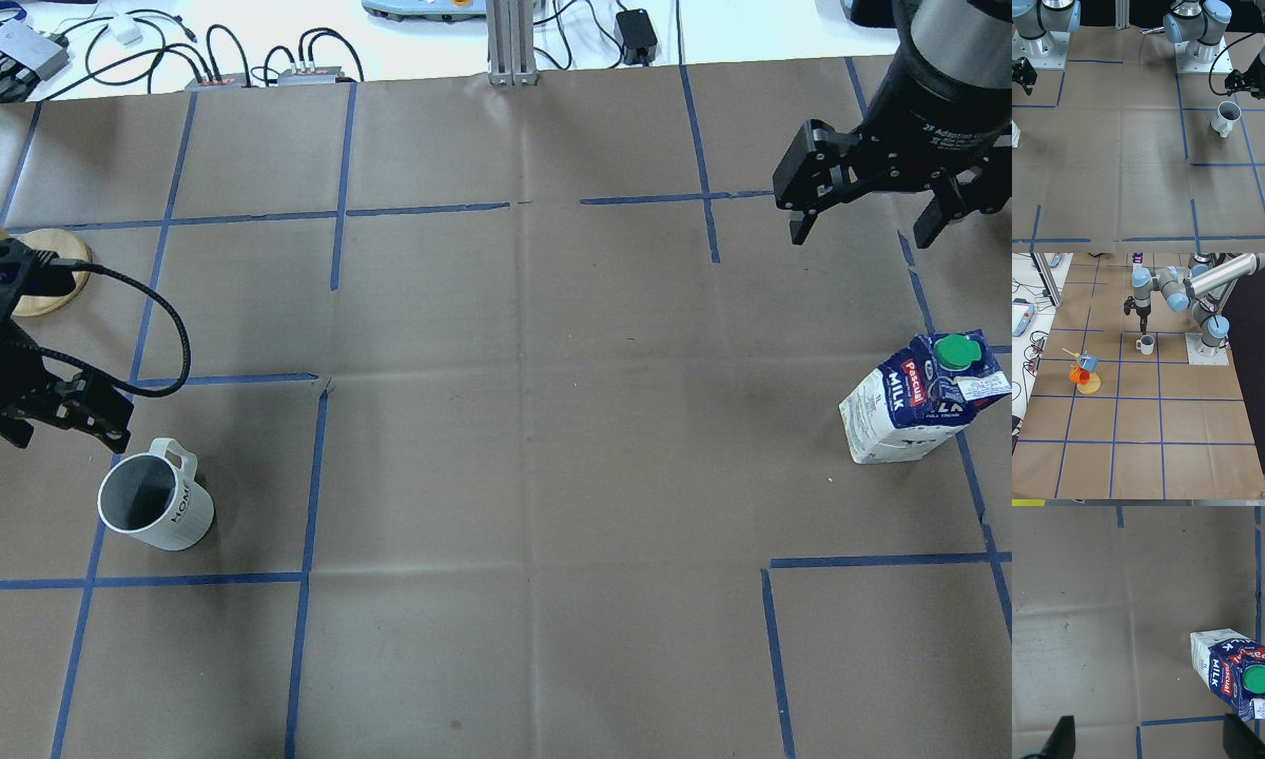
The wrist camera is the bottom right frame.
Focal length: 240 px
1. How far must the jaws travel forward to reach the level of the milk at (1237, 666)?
5 inches
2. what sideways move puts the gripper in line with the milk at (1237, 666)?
right by 4 inches
